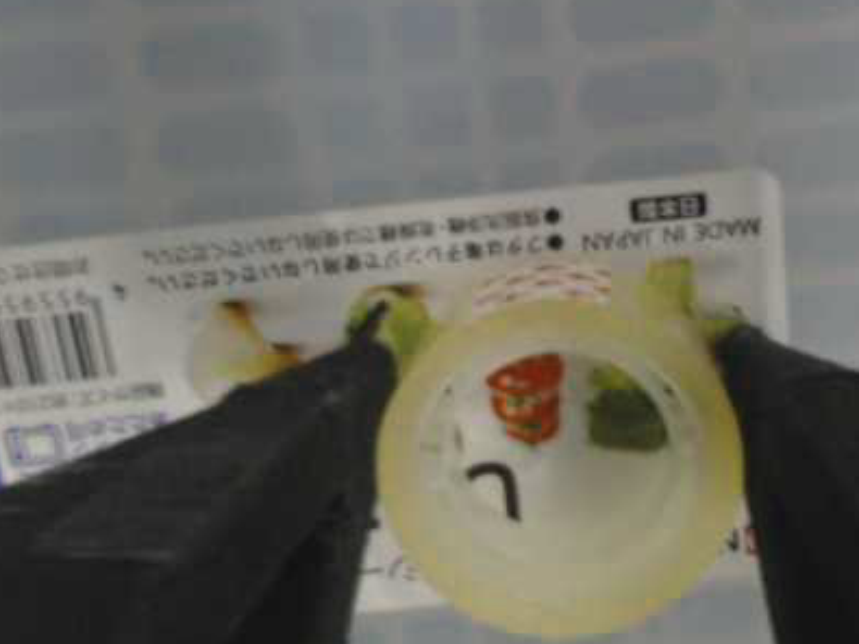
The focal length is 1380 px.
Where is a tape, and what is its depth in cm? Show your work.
Location: (559, 440)
Endpoints: (559, 264), (559, 636)
Apparent size = 636 - 264 = 372 px
Physical size ≈ 4.4 cm
Distance = focal length · physical size / apparent size = 1380 · 4.4 / 372 = 16.3 cm
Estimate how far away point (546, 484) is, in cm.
17.6
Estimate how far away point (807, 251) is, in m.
0.167
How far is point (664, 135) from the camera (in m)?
0.163
